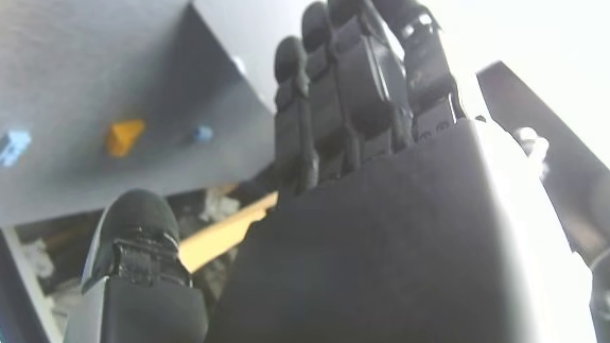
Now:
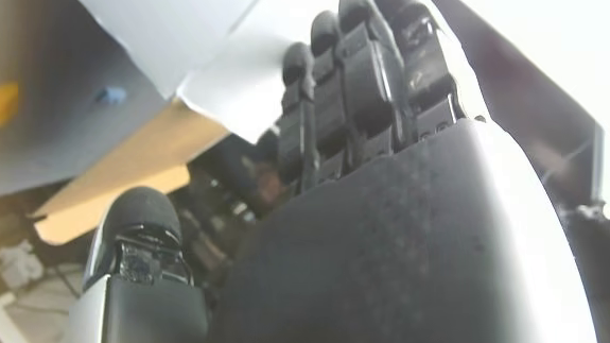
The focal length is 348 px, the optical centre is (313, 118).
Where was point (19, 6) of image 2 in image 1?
[169, 63]
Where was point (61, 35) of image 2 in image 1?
[187, 85]
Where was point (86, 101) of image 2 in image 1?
[182, 137]
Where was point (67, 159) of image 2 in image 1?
[149, 184]
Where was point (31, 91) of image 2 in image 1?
[149, 127]
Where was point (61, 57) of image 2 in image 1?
[180, 102]
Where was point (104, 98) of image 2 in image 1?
[195, 136]
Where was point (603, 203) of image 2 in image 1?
out of view
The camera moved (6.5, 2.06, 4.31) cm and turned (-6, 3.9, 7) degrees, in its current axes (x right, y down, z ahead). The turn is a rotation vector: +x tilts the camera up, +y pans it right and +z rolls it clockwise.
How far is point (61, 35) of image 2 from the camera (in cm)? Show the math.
Same point in image 1: (187, 85)
Lens distortion: small
Without the rotation = (187, 85) rotated by (6, -3.9, -7) degrees = (152, 64)
Shift in x = 152 - 61 = 91 px
Pixels from centre = 152 - 313 = -161 px
Depth = (focal length * move right - pixels from centre * move ahead) / shift = (348 * 6.5 - (-161) * 4.31) / 91 = (2262 - (-693.91)) / 91 = 2955.91 / 91 = 32.5 cm
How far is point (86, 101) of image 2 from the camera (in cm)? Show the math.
Same point in image 1: (182, 137)
Lens distortion: small
Without the rotation = (182, 137) rotated by (6, -3.9, -7) degrees = (156, 118)
Shift in x = 156 - 86 = 70 px
Pixels from centre = 156 - 313 = -157 px
Depth = (focal length * move right - pixels from centre * move ahead) / shift = (348 * 6.5 - (-157) * 4.31) / 70 = (2262 - (-676.67)) / 70 = 2938.67 / 70 = 42.0 cm
